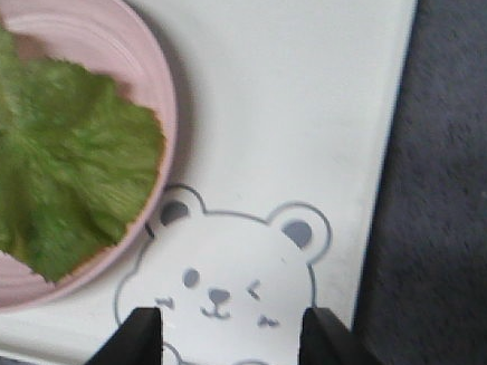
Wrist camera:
### Looking at this image, which object is farther from the gripper's fingertips: the pink plate near (x=63, y=16) or the tray near (x=284, y=51)?
[1] the tray
[2] the pink plate
[2]

### Which direction, right or left, gets the bear drawing near (x=229, y=278) over to the pink plate near (x=63, y=16)?
[1] left
[2] right
[1]

### As the frame is displayed, does the tray near (x=284, y=51) sit down or up from the bear drawing near (x=229, y=278)?
[1] down
[2] up
[2]

